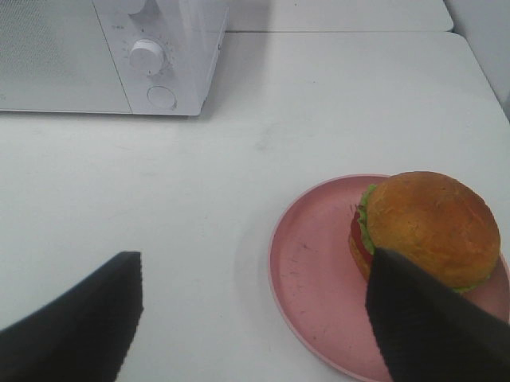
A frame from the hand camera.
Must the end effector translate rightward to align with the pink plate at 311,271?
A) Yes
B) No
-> A
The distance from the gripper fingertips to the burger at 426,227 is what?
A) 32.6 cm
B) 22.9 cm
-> B
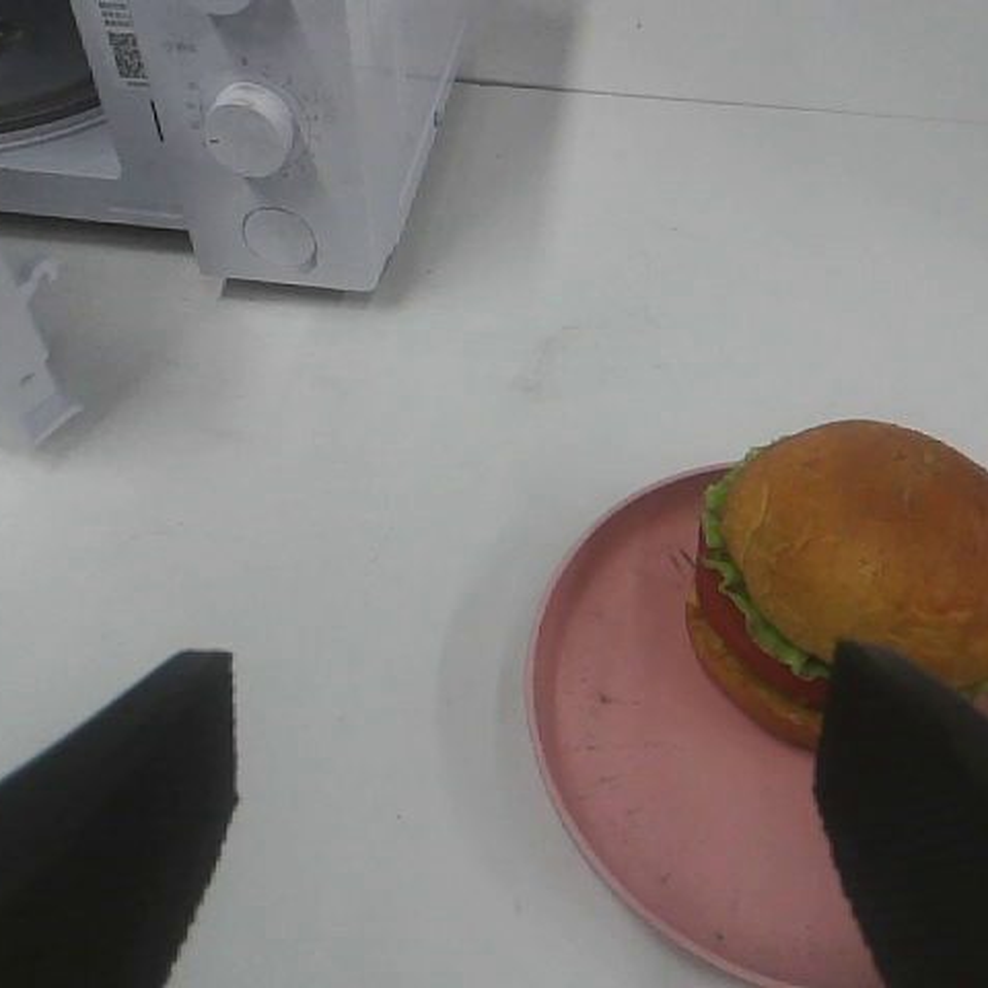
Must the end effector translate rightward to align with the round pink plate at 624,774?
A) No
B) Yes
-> B
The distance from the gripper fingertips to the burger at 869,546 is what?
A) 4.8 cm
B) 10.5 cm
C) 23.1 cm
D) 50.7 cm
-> C
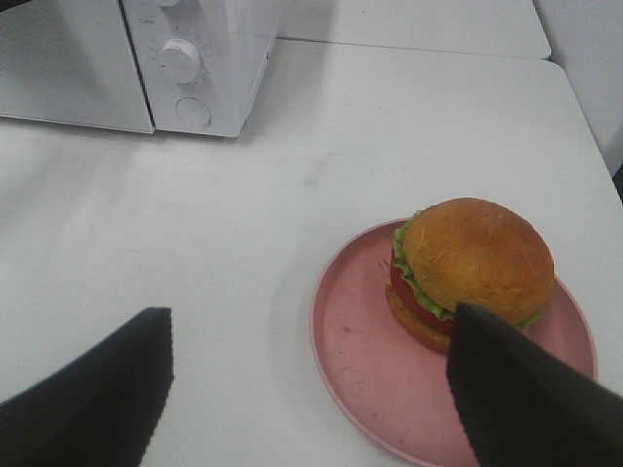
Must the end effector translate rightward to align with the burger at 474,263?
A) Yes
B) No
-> A
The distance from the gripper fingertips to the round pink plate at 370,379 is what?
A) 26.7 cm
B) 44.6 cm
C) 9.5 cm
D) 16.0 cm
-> A
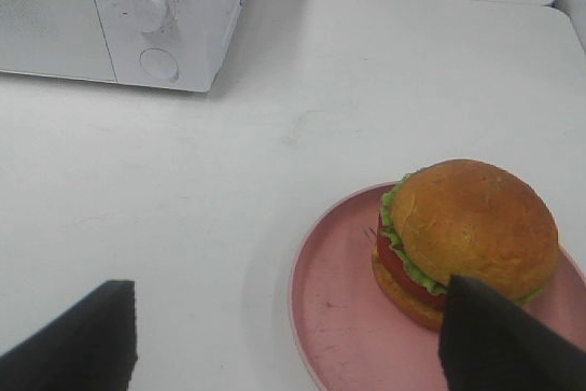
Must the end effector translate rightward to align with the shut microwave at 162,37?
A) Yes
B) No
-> B
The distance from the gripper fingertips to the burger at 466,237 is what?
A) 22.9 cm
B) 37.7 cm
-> A
